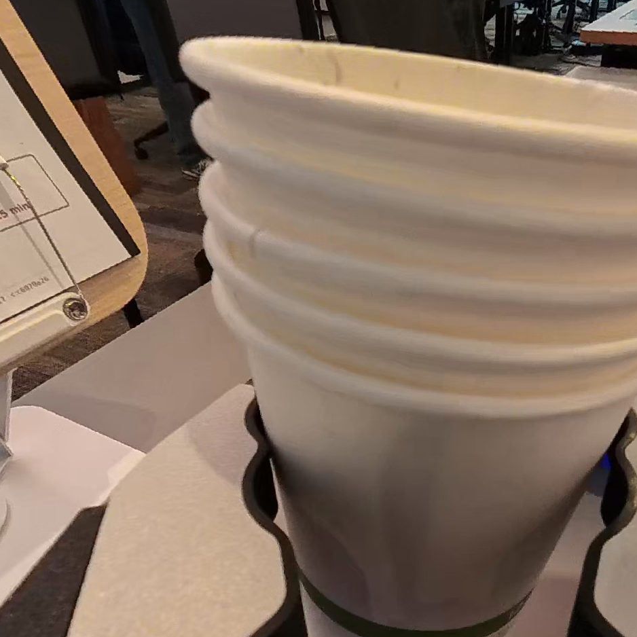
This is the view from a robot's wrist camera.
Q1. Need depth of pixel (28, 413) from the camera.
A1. 485 millimeters

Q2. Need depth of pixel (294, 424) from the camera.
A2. 93 millimeters

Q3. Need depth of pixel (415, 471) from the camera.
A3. 82 millimeters

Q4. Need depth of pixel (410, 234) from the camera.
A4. 64 millimeters

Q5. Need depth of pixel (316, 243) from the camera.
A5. 71 millimeters

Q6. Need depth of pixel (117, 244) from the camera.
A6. 361 millimeters

